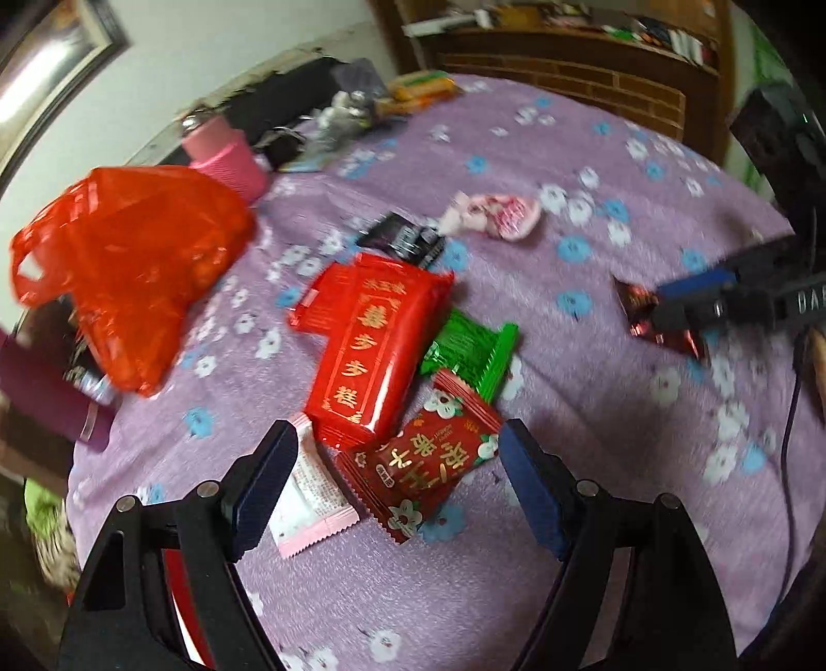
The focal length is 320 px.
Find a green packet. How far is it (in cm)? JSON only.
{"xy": [465, 348], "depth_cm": 15.7}
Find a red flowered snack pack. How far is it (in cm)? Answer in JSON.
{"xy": [402, 478], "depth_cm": 12.7}
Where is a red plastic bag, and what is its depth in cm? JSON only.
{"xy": [136, 243], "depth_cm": 22.4}
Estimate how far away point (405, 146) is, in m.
0.334
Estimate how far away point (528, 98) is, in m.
0.318
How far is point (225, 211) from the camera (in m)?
0.294
